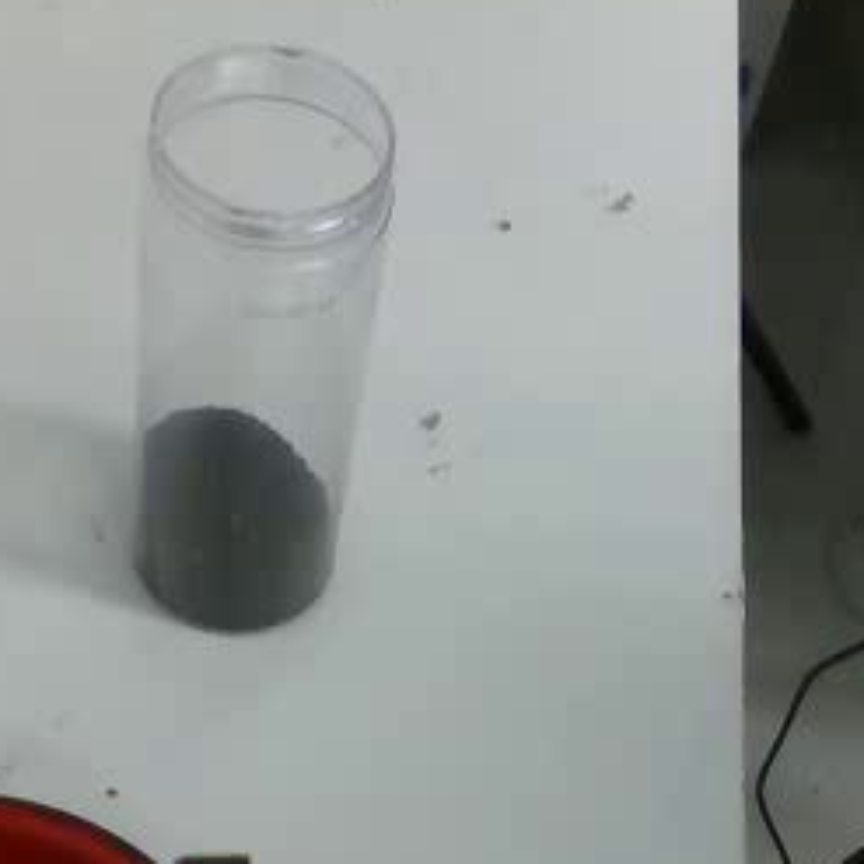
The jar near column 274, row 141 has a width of 61 mm.
